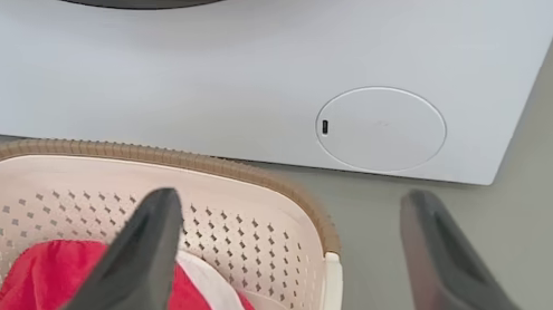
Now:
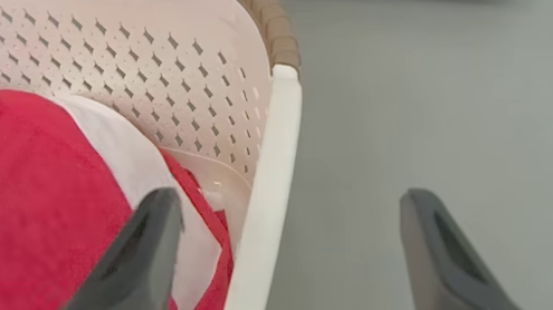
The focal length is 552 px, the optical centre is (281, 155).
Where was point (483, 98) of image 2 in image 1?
hidden
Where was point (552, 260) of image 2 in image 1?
out of view
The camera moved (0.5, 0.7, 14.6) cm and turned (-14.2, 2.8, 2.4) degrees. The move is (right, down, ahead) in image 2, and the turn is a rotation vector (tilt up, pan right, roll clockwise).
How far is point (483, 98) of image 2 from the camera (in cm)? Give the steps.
In image 1: hidden, so can't triangulate
Depth ≈ 37.2 cm
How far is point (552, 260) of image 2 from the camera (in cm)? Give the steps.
In image 1: out of view, so can't triangulate
Depth ≈ 32.0 cm
